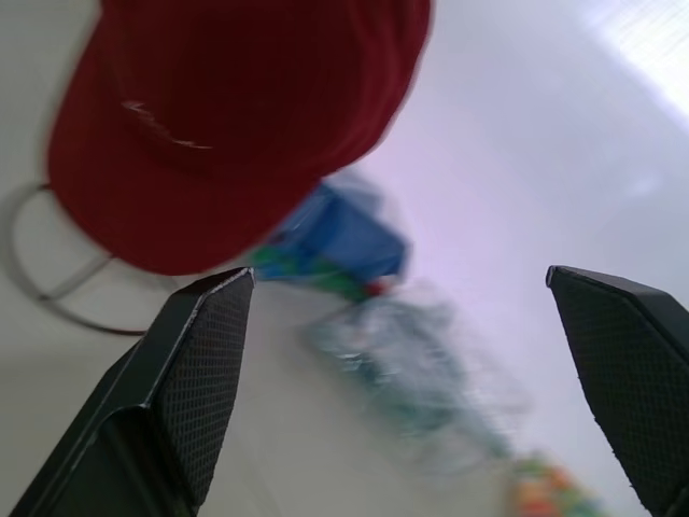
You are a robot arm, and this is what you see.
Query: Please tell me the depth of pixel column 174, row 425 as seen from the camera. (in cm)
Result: 6.2 centimeters.
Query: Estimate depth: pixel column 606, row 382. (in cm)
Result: 8.0 centimeters.
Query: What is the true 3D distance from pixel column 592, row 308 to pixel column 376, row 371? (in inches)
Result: 13.5 inches.
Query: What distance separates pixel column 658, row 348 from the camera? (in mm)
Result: 66 millimeters.
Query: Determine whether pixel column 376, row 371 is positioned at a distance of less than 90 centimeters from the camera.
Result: Yes.
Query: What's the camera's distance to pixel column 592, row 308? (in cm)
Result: 8.6 centimeters.
